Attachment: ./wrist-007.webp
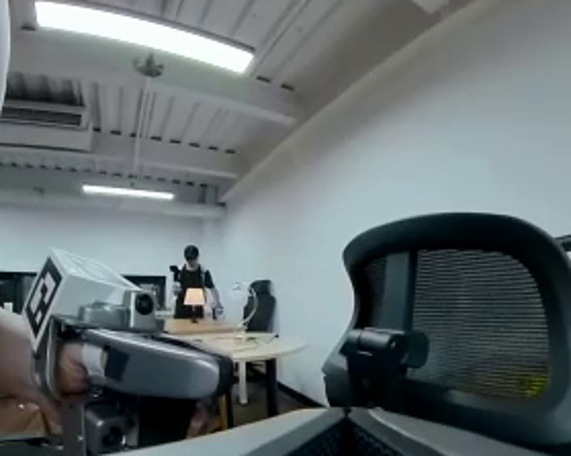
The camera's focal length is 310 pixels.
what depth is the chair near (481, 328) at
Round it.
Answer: About 21 centimetres
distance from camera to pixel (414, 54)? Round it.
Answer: About 169 centimetres
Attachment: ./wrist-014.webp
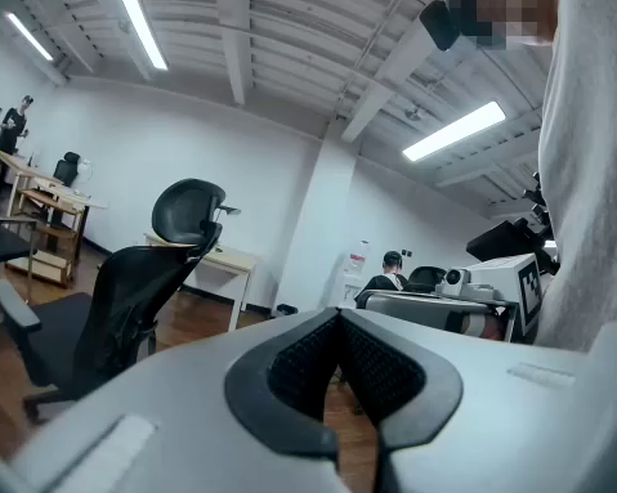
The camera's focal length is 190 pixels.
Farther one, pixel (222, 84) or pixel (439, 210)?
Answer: Pixel (439, 210)
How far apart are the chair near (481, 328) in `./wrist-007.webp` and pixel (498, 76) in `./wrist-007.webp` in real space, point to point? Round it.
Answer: About 154 centimetres
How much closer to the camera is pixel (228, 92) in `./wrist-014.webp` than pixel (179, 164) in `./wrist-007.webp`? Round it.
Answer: 163 centimetres
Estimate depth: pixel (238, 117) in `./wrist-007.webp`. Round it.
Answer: About 325 centimetres
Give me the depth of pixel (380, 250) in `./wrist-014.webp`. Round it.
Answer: About 279 centimetres
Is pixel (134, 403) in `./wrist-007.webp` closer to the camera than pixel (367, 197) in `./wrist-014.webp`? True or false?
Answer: True
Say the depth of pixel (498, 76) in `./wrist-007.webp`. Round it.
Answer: About 120 centimetres
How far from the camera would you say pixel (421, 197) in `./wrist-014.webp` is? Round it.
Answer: About 287 centimetres
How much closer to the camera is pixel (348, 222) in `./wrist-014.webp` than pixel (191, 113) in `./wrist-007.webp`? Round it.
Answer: 51 centimetres
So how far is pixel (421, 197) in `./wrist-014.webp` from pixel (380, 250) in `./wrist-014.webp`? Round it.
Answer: About 122 centimetres
